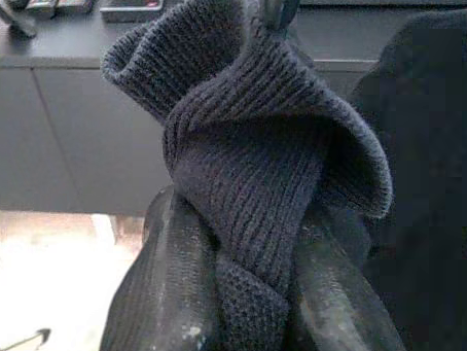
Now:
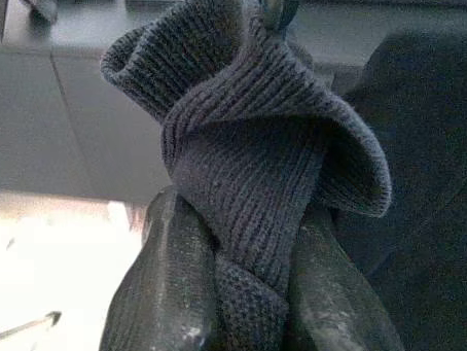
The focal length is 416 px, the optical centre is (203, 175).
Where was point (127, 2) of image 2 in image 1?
[104, 14]
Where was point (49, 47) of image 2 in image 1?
[30, 60]
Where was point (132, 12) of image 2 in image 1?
[110, 24]
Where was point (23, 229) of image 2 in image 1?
[7, 249]
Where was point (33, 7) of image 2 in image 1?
[12, 23]
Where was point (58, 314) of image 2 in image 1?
[47, 331]
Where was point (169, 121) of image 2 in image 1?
on the gripper
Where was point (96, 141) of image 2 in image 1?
[79, 151]
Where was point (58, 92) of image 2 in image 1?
[40, 104]
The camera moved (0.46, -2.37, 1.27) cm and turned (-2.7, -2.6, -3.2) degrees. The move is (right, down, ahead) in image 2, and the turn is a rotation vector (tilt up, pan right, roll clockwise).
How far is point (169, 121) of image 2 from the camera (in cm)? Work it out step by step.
Same point in image 1: it moves with the camera, so can't triangulate
Estimated depth ≈ 7.3 cm
